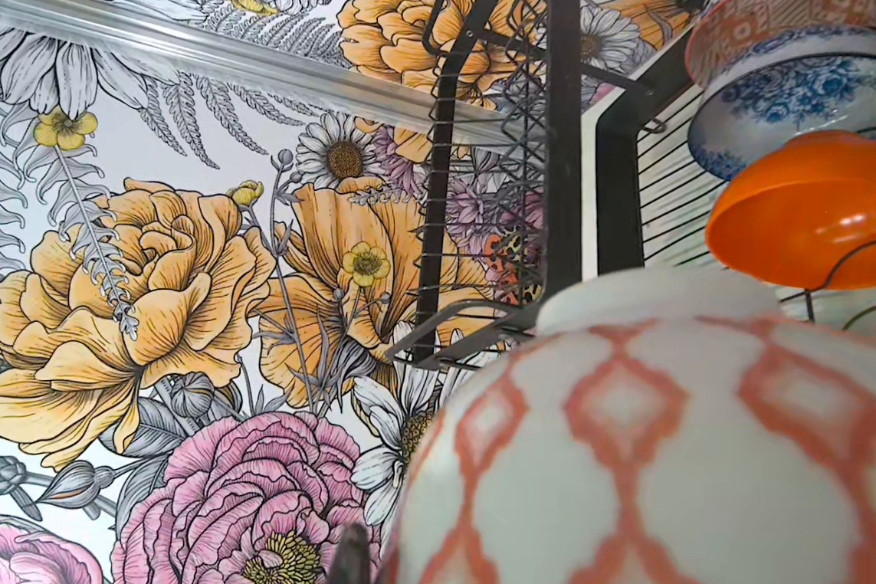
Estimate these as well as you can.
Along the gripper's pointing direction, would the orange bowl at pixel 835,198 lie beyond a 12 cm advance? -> Yes.
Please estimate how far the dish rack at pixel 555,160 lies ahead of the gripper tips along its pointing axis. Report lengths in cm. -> 16.8 cm.
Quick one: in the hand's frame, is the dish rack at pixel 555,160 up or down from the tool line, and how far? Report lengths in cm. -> Up: 1.7 cm.
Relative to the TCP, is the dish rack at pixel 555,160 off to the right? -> Yes.
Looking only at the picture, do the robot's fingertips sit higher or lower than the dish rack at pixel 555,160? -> Lower.
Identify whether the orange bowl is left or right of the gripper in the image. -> Right.
